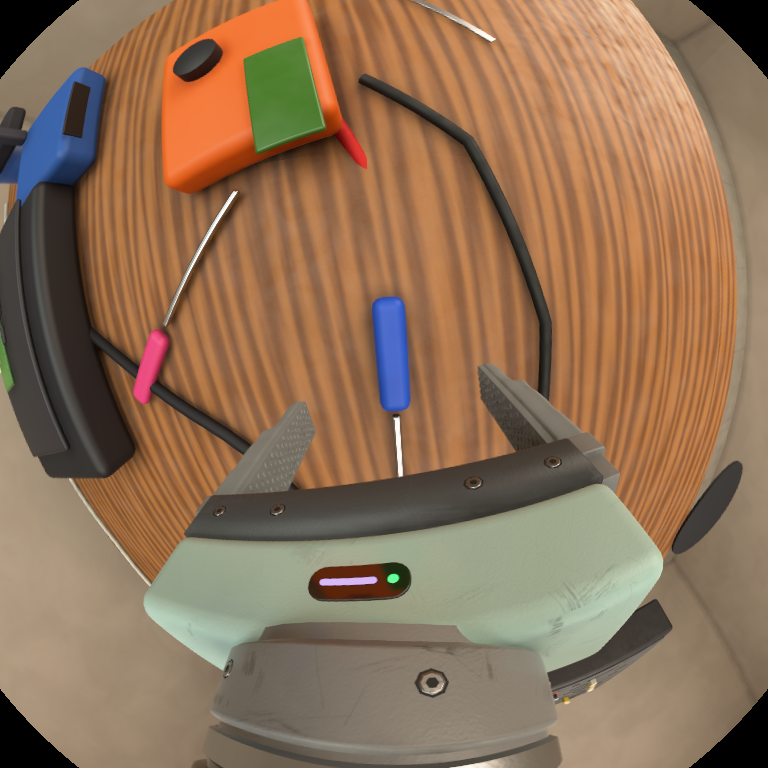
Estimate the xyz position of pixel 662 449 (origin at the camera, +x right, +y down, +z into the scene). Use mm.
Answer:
(442, 104, 313)

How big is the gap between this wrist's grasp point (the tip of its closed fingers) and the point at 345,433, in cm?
14.2

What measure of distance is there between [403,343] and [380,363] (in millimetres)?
28

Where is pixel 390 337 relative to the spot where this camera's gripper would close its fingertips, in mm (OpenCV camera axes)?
(0, -51, 72)

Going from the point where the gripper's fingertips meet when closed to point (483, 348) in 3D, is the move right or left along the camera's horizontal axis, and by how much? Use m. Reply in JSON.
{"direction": "right", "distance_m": 0.092}

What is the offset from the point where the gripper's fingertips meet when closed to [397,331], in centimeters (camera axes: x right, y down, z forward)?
(0.6, -5.7, 7.0)

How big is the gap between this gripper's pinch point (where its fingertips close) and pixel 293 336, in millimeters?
145

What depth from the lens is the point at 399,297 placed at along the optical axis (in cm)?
26.4

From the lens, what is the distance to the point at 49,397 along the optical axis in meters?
0.219

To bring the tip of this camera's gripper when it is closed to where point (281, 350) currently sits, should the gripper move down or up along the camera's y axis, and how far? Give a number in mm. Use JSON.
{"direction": "up", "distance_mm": 44}

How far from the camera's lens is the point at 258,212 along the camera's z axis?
23.8cm

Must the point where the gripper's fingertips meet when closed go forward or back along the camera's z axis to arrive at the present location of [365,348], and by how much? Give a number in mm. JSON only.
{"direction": "forward", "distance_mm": 96}

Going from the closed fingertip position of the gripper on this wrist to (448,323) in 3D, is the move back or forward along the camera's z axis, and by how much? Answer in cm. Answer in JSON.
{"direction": "forward", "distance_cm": 8.5}

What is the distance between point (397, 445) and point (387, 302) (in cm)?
14.3

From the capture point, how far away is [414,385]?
292mm

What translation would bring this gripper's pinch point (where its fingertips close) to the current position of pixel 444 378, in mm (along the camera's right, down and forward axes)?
(54, -16, 103)

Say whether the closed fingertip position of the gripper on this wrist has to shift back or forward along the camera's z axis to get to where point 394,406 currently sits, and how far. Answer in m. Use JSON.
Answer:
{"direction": "forward", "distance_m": 0.094}

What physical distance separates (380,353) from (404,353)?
0.022 metres

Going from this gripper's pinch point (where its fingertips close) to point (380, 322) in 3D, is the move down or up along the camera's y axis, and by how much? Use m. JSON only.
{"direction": "up", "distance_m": 0.064}

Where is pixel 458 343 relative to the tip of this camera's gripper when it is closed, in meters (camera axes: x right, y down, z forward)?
(0.066, -0.050, 0.091)
